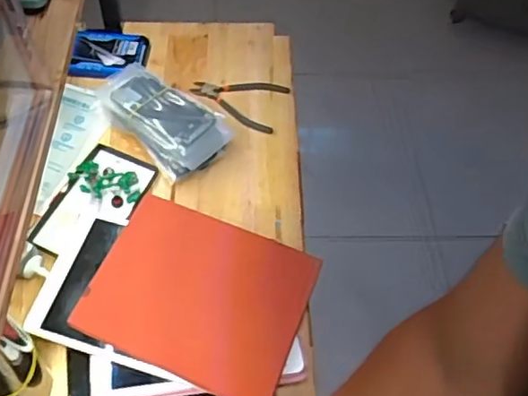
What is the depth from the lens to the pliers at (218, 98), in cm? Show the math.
Opposite edges: (189, 89), (290, 92)
True size across the view ~ 16.3 cm
Apparent size = sqrt((290 - 189)**2 + (92 - 89)**2) = 101 px
Focal length ~ 590 px
Distance from the camera = focal length * true size / apparent size = 590 * 16.3 / 101 = 95.2 cm
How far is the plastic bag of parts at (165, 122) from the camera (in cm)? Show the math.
Opposite edges: (120, 70), (210, 162)
True size across the view ~ 19.6 cm
Apparent size = sqrt((210 - 120)**2 + (162 - 70)**2) = 129 px
Distance from the camera = focal length * true size / apparent size = 590 * 19.6 / 129 = 89.6 cm
